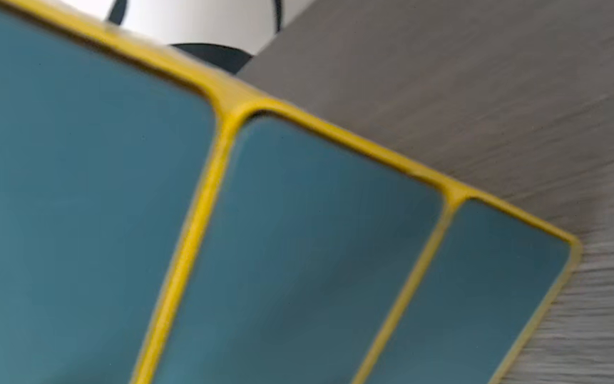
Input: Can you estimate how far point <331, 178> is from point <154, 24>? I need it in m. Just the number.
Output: 0.405
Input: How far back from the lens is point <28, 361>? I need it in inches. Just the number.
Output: 3.7
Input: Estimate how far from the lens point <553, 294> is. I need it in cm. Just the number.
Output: 19.0
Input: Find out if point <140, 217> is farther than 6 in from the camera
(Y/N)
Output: N
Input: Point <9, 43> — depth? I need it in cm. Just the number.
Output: 7.6
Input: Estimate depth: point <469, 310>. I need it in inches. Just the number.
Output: 6.5
